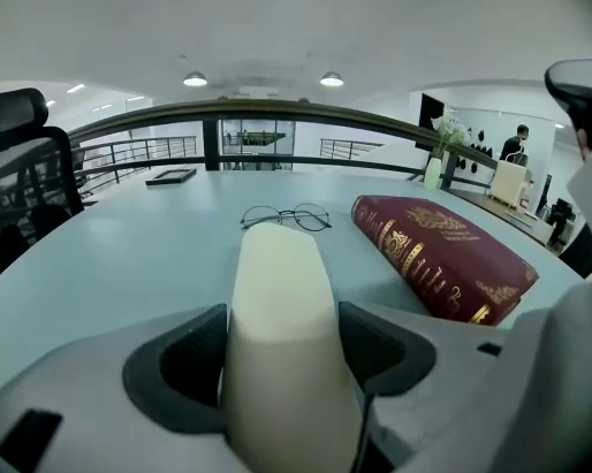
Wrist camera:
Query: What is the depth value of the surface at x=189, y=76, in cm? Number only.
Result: 218.6
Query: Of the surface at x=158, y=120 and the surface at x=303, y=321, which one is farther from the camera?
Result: surface at x=158, y=120
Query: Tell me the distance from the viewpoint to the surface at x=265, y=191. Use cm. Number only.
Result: 37.6
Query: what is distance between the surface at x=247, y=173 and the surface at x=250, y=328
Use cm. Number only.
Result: 53.5
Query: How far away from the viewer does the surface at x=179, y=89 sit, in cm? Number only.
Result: 303.0
